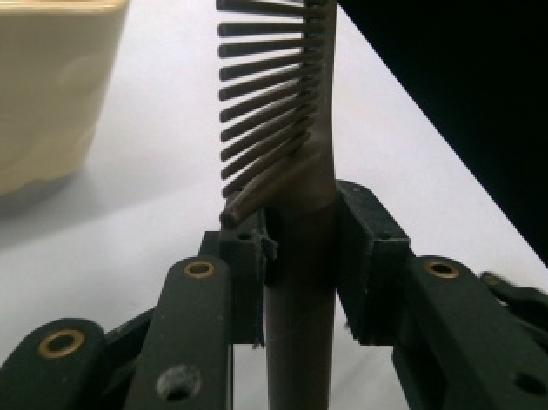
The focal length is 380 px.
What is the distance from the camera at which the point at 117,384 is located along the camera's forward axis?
0.196ft

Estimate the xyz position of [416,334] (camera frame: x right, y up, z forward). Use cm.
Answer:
(2.7, -2.5, 7.4)

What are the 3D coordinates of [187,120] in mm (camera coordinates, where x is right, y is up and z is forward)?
(-61, 59, 261)

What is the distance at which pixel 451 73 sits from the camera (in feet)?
3.22

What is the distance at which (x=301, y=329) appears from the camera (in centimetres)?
10.0

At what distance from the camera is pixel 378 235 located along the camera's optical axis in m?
0.08

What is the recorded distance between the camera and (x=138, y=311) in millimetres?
186

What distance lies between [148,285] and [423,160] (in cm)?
31.8

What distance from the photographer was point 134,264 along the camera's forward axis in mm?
196

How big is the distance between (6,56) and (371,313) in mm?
123

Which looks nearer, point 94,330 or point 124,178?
point 94,330

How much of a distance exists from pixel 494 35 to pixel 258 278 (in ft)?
3.41

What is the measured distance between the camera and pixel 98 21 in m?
0.12

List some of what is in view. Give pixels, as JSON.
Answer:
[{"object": "teeth", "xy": [272, 103]}]

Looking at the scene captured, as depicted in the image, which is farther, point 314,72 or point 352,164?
point 352,164

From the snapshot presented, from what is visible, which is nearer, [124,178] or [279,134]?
[279,134]

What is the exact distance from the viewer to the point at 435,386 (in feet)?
0.23

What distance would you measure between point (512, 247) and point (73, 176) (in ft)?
1.39
